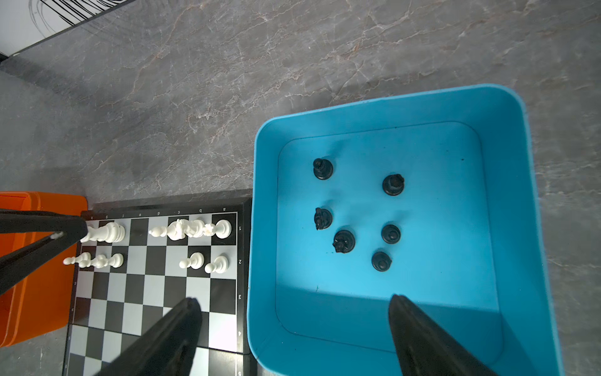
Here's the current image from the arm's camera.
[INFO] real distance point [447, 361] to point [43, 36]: 82.9 centimetres
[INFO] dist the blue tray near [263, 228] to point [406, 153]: 14.4 centimetres
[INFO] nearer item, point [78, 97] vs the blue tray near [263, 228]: The blue tray near [263, 228]
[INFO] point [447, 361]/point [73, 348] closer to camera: Point [447, 361]
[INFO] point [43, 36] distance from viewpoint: 48.0 centimetres
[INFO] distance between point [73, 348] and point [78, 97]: 37.5 centimetres
